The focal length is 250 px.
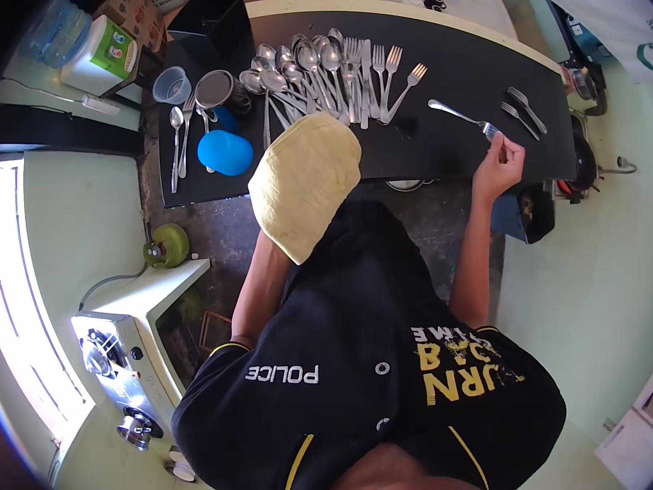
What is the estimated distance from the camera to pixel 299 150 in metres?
0.337

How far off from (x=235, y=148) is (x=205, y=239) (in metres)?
1.275

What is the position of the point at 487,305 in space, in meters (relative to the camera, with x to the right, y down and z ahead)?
(0.296, 0.114, 0.388)

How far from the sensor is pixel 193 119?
39.0 centimetres

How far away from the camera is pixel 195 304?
1492 millimetres

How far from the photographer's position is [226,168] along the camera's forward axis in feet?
1.237

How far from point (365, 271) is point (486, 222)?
251 mm

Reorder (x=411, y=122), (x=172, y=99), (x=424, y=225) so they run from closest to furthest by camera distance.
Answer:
1. (x=172, y=99)
2. (x=411, y=122)
3. (x=424, y=225)

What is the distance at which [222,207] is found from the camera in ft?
4.833

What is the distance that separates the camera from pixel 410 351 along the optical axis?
206 mm

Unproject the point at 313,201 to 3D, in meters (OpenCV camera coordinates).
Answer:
(-0.020, -0.066, 0.374)

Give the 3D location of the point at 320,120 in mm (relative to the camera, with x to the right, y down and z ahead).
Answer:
(-12, -192, 355)

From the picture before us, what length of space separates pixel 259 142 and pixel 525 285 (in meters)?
1.949

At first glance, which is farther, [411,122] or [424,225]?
[424,225]

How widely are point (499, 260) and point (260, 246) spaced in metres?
2.016

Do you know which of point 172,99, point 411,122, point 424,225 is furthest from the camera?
point 424,225

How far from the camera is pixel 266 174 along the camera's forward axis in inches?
13.01

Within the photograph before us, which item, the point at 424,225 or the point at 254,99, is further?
the point at 424,225

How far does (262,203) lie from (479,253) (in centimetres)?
37.5

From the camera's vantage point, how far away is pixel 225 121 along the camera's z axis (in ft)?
1.178

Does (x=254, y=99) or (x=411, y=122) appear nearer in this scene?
(x=254, y=99)

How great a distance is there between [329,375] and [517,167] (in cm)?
43.8

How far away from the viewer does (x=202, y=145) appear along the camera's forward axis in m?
0.321
